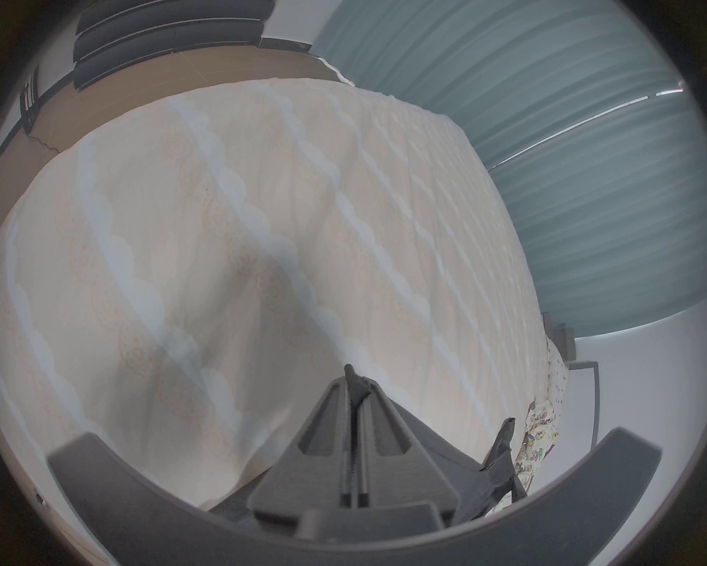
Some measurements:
Query: Of the surface at x=194, y=356 and the surface at x=431, y=360, which has the smaller depth?
A: the surface at x=431, y=360
B: the surface at x=194, y=356
Result: B: the surface at x=194, y=356
Query: The surface at x=352, y=197 vs the surface at x=248, y=316: how much deeper into the scene is the first?
A: 1.2 inches
B: 2.4 inches
Result: B: 2.4 inches
Query: The surface at x=317, y=202 — depth?
A: 2.5 inches
B: 1.2 inches
C: 5.2 inches
Result: C: 5.2 inches
Query: I want to know how far the surface at x=474, y=320 is from the camera.
A: 35.6 inches
B: 18.2 inches
C: 9.3 inches
D: 69.6 inches
Result: C: 9.3 inches
Query: Depth estimate for the surface at x=474, y=319, please.
A: 9.3 inches
B: 5.5 inches
C: 15.9 inches
Result: A: 9.3 inches
Query: dist the surface at x=474, y=320 to the surface at x=352, y=197?
A: 4.9 inches
B: 8.9 inches
Result: B: 8.9 inches
